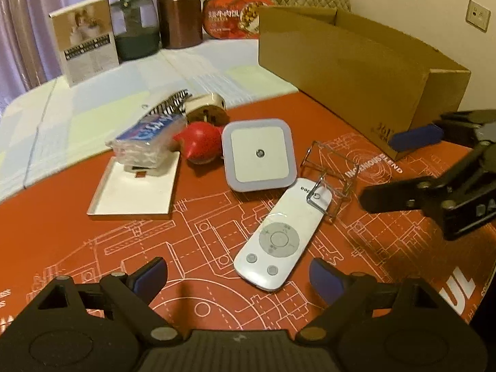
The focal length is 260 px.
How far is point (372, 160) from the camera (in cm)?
28.6
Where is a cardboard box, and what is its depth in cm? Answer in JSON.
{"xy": [384, 81], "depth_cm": 24.4}
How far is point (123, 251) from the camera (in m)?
0.207
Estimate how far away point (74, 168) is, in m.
0.280
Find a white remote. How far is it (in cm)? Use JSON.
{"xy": [267, 259], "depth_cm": 18.7}
